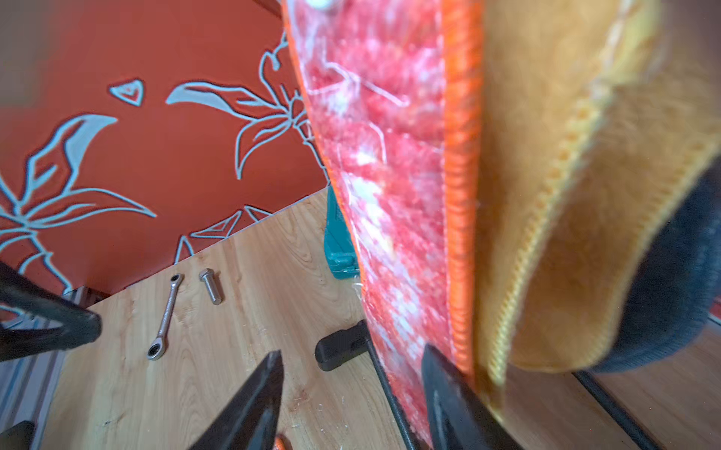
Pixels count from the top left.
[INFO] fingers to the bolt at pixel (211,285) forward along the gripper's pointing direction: 0.26 m
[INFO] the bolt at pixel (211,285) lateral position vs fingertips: 0.23 m left
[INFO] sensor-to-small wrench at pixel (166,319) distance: 0.39 m
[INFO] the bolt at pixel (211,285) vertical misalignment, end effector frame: 0.19 m down
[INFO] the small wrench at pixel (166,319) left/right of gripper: left
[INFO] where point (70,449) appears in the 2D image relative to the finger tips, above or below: below
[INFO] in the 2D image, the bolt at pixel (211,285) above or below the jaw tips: above
